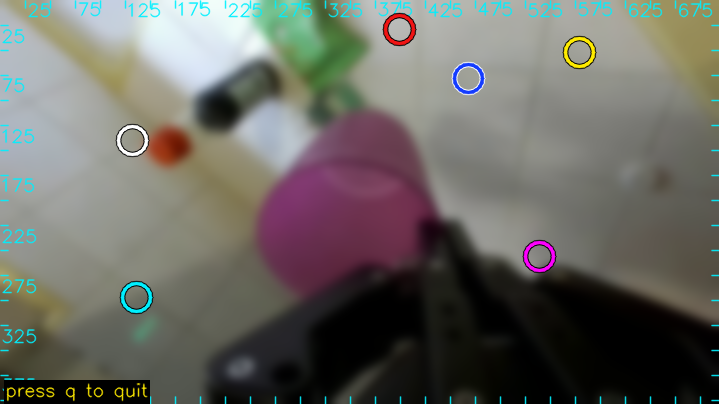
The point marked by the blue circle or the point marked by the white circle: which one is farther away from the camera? The point marked by the white circle
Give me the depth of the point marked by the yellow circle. Approx. 34.8 centimeters
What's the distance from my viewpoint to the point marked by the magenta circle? Approx. 50.3 centimeters
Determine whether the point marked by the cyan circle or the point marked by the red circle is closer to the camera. The point marked by the red circle
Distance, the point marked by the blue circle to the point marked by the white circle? Approx. 44.6 centimeters
